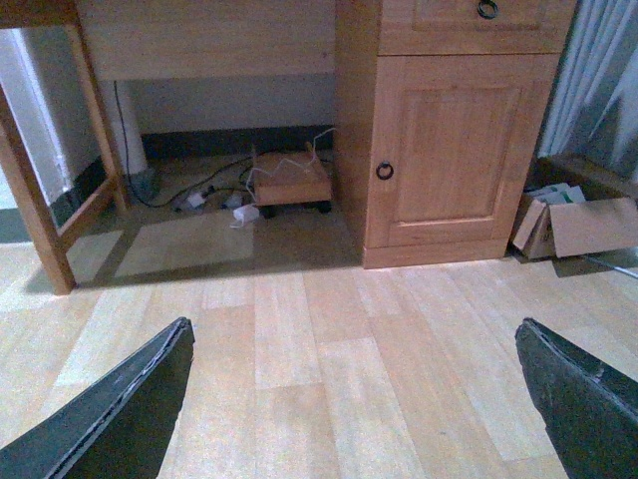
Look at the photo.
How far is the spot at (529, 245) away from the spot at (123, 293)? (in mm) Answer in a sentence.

I get 1084 mm.

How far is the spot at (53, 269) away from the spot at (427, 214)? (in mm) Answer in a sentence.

I get 928 mm.

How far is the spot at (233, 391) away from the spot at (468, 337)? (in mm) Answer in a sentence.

I get 501 mm.

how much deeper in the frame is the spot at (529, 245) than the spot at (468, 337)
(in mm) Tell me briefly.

Roughly 231 mm farther from the camera.

